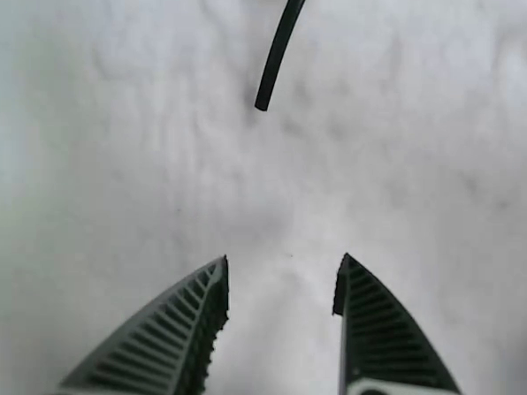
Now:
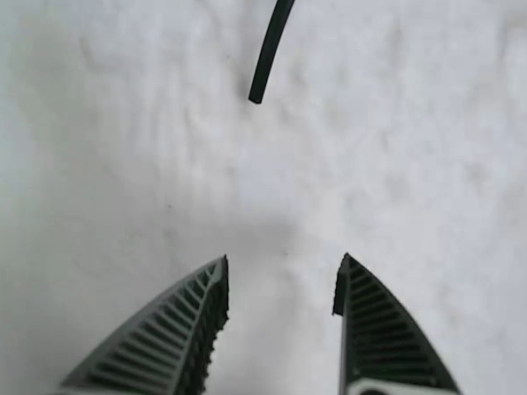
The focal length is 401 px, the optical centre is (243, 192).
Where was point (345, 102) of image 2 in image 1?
[346, 111]
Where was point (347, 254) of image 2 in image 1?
[346, 255]
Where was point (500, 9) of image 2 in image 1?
[495, 23]
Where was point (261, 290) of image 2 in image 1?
[265, 290]
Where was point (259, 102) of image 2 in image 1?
[265, 109]
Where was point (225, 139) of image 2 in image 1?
[231, 145]
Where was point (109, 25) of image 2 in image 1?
[120, 35]
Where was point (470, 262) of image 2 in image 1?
[466, 264]
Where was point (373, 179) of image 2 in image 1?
[373, 184]
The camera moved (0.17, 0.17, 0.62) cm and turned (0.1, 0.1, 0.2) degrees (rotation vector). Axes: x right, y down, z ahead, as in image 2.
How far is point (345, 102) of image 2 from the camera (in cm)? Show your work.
Same point in image 1: (346, 111)
Lens distortion: small
Corrected for the turn = (346, 111) rotated by (-0.1, -0.1, -0.2) degrees = (345, 111)
Shift in y = 111 - 102 = 9 px, too small to triangulate
Depth by eye ≈ 12.9 cm
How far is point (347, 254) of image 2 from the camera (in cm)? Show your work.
Same point in image 1: (346, 255)
Lens distortion: small
Corrected for the turn = (346, 255) rotated by (-0.1, -0.1, -0.2) degrees = (346, 255)
Shift in x = 346 - 347 = -1 px, too small to triangulate
Depth by eye ≈ 12.0 cm
